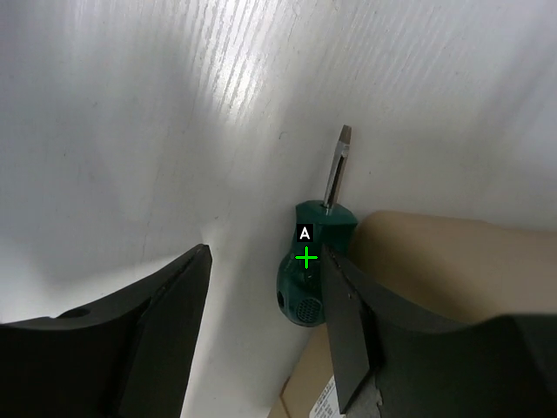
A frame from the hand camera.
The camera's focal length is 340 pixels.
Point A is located 19 mm from the end effector's fingertips.
